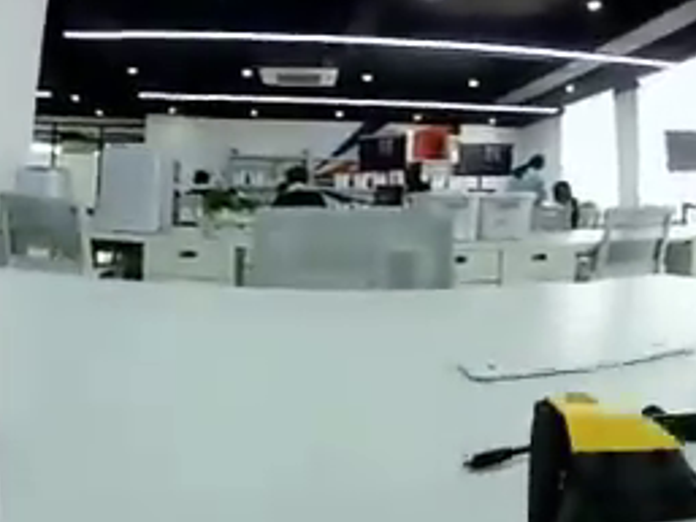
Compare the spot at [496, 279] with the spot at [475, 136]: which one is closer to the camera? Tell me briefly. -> Closer: the spot at [496, 279]
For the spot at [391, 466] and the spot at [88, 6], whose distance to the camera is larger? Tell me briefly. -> The spot at [88, 6] lies farther out.
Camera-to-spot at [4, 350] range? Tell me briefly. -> Close to 0.52 m.
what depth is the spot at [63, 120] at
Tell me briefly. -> 4.92 m or so.
